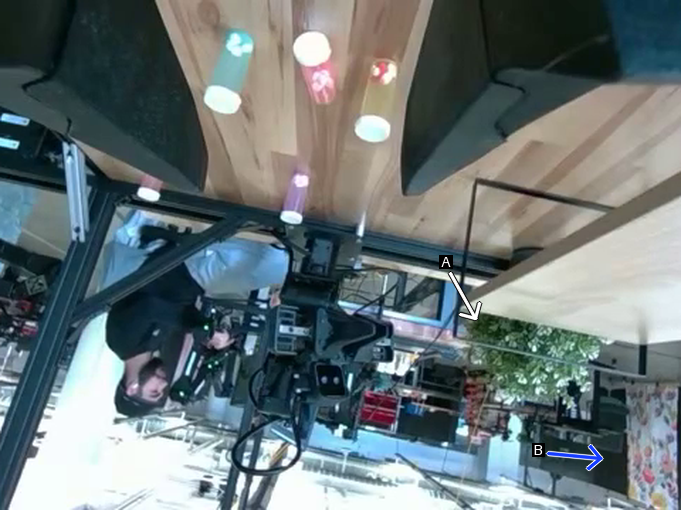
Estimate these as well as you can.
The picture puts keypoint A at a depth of 0.66 meters.
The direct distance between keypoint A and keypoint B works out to 4.95 meters.
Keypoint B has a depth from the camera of 4.55 meters.
